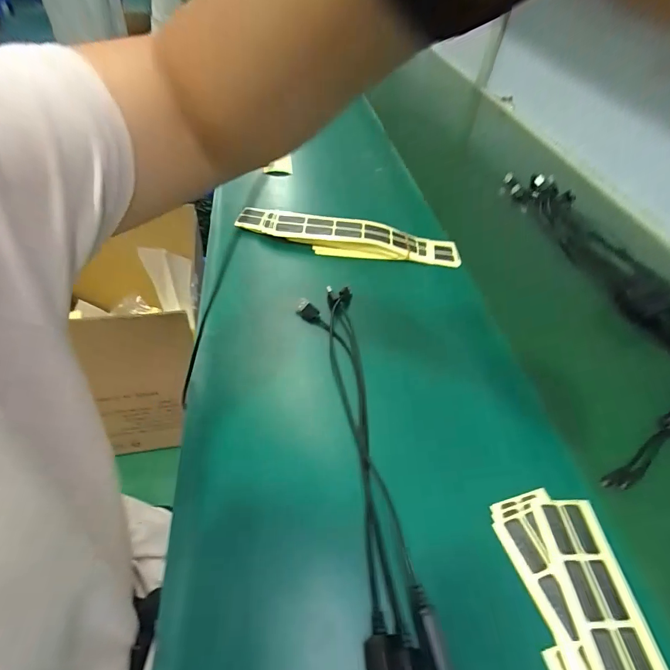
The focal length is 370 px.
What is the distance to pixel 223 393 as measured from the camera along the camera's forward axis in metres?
0.382

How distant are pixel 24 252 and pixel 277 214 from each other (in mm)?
391

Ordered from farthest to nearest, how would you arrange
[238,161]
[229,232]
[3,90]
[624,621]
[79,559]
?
[229,232] > [624,621] > [238,161] > [79,559] > [3,90]

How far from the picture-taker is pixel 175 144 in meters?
0.233

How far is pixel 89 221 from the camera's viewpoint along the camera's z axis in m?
0.188

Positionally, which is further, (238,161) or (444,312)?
(444,312)

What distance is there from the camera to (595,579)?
0.911 ft

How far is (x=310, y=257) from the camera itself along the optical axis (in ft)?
1.674

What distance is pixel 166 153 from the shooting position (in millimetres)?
245

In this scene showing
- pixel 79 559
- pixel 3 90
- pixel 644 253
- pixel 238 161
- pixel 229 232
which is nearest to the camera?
pixel 3 90

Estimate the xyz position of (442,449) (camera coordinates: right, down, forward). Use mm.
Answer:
(118, 125, 409)

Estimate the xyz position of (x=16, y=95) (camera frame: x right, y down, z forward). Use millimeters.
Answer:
(-130, -98, 153)

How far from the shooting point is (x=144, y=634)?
262 millimetres

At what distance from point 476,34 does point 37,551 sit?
128.3 cm

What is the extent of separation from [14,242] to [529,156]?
4.476 ft

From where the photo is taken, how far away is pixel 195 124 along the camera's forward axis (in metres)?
0.205

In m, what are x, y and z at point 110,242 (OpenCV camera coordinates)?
(-0.557, -0.229, 0.929)

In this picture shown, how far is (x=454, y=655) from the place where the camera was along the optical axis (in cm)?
26.2

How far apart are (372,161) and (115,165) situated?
0.574 metres

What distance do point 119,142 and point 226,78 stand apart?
0.064 meters

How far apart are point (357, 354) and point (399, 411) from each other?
0.082 meters

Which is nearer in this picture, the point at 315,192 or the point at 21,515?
the point at 21,515

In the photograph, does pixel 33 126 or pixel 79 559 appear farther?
pixel 79 559
